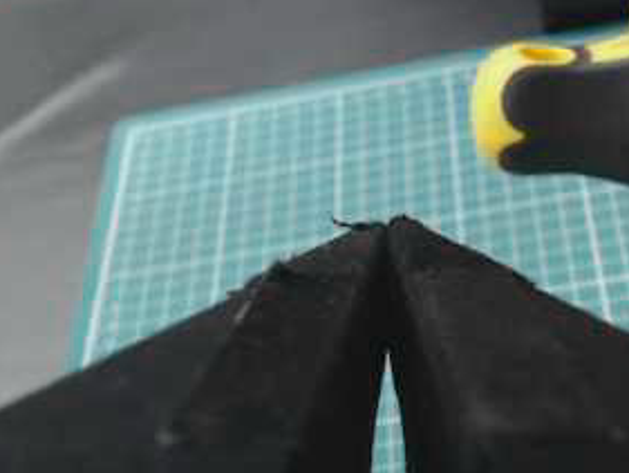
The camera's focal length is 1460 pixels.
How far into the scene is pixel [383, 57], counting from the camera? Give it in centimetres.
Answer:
63.1cm
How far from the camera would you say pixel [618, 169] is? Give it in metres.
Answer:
0.297m
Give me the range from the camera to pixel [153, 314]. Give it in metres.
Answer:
0.541m
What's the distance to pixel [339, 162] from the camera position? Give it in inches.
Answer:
22.8in
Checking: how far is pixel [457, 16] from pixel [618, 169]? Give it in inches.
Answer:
13.9in
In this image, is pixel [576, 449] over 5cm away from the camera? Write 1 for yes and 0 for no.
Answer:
1
